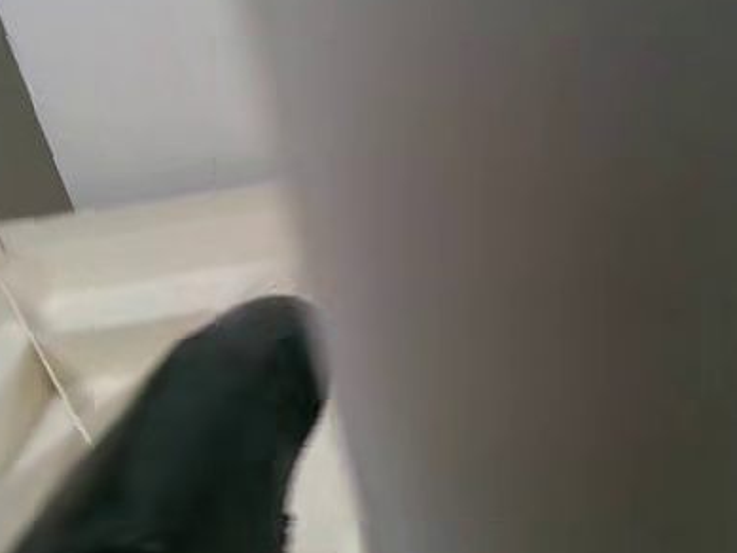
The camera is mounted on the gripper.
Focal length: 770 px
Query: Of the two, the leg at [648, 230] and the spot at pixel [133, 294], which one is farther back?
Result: spot at pixel [133, 294]
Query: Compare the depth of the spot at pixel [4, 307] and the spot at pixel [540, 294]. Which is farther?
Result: spot at pixel [4, 307]
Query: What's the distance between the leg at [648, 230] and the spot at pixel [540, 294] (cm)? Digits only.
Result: 1.0
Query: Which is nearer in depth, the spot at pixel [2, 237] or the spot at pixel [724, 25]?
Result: spot at pixel [724, 25]
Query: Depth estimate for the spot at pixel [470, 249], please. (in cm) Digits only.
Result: 6.1
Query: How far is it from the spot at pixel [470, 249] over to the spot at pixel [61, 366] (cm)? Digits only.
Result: 42.1
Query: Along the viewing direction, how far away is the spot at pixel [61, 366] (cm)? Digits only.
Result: 44.1
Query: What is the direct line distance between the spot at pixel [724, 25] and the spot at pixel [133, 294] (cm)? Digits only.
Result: 48.9
